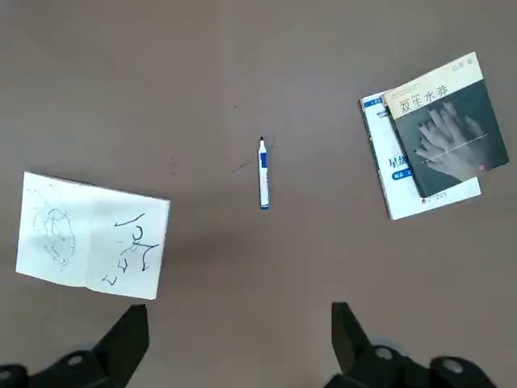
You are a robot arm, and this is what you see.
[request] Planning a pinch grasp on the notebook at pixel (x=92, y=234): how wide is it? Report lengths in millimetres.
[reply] The notebook at pixel (x=92, y=234): about 295 millimetres.
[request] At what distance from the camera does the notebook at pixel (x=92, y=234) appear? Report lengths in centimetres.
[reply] Estimated at 61.9 centimetres.
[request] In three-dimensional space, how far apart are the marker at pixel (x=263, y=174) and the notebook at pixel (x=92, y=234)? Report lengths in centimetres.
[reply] My estimate is 36.1 centimetres.
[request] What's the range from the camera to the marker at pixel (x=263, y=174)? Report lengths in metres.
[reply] 0.594 metres.
